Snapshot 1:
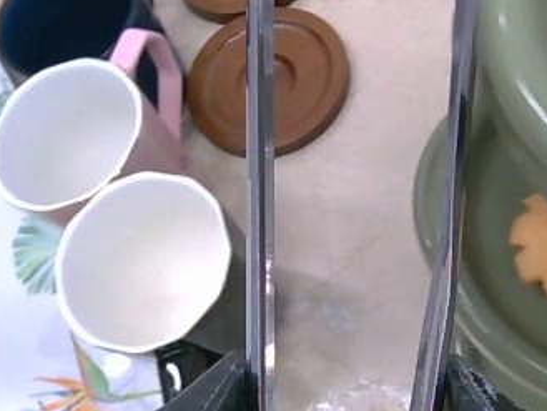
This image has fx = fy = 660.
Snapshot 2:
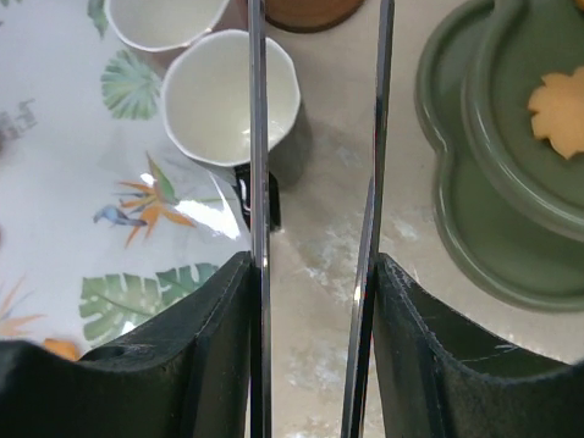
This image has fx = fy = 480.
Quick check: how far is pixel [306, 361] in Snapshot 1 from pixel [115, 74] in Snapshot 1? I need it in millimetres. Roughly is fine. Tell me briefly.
That's roughly 181 mm.
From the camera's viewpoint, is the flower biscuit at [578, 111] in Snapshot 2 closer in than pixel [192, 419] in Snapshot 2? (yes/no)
No
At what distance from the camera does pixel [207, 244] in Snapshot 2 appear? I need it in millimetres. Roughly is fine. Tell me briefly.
Estimated at 375 mm.
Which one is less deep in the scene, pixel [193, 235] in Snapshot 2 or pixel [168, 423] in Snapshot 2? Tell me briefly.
Pixel [168, 423] in Snapshot 2 is the nearer one.
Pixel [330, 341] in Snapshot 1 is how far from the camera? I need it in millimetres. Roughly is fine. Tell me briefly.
Roughly 367 mm.
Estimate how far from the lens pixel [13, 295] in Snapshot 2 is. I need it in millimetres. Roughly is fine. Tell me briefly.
Its depth is about 393 mm.
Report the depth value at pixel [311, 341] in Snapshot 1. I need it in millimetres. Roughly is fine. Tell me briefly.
370 mm from the camera.
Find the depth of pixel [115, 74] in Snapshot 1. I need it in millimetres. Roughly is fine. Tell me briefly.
342 mm, roughly.
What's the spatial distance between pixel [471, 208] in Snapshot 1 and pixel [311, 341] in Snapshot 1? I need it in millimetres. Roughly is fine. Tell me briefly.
They're about 167 mm apart.
